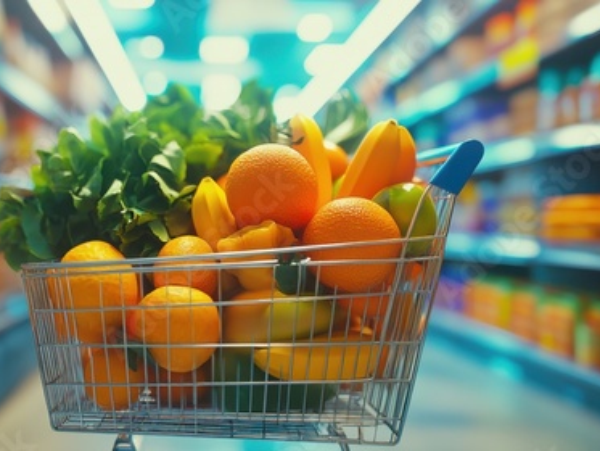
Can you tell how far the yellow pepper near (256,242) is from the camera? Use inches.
Relative to the camera, the yellow pepper near (256,242) sits at a depth of 28.4 in.

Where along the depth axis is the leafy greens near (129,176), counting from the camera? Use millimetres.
The distance between the lens and the leafy greens near (129,176) is 804 mm.

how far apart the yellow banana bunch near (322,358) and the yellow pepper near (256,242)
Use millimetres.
The yellow banana bunch near (322,358) and the yellow pepper near (256,242) sit about 116 mm from each other.

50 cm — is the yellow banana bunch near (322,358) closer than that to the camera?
no

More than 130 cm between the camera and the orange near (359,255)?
no

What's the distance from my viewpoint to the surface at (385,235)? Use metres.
Seen from the camera, the surface at (385,235) lies at a depth of 0.706 m.

